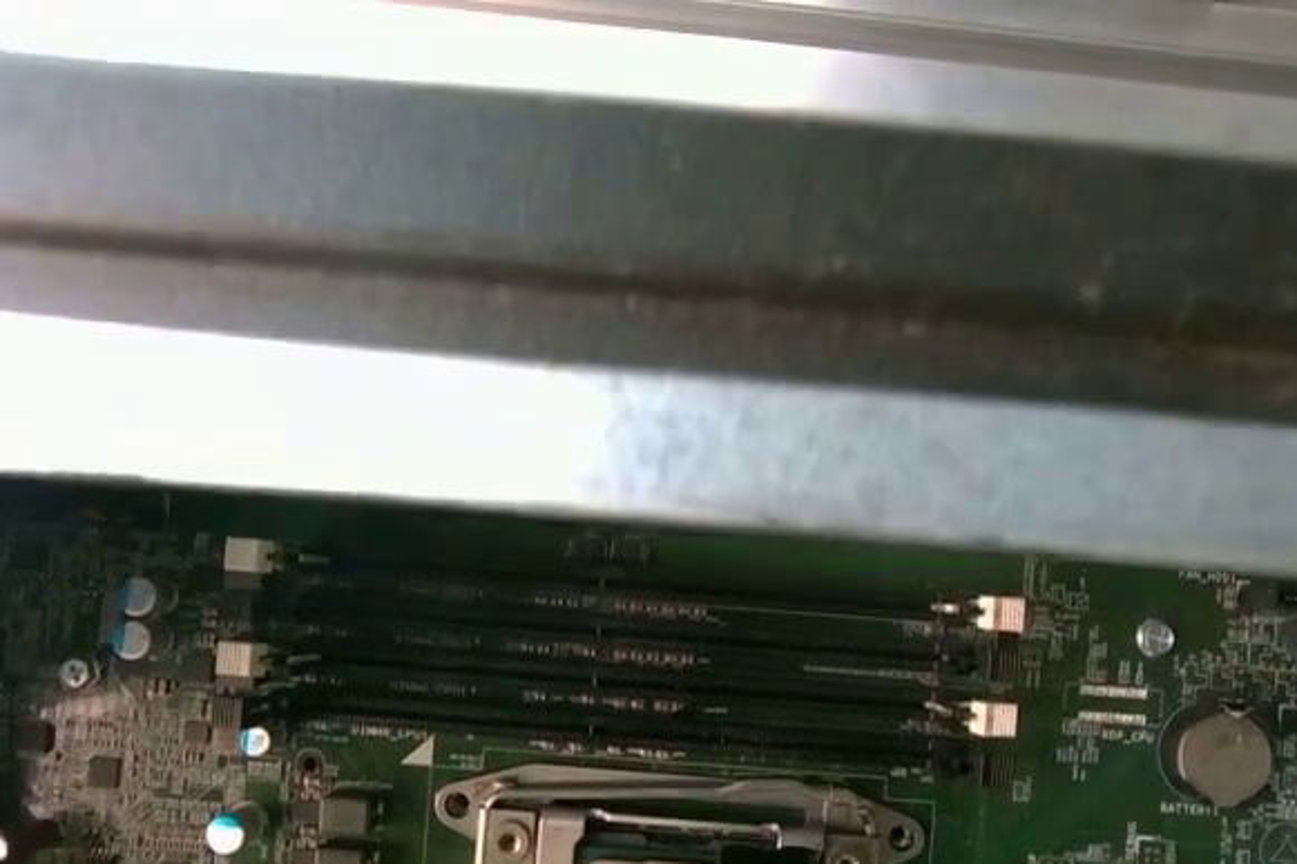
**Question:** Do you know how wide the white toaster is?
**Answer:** Not in frame

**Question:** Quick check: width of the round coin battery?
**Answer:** Roughly 2.4 cm

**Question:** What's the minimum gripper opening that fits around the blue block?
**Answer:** Not found

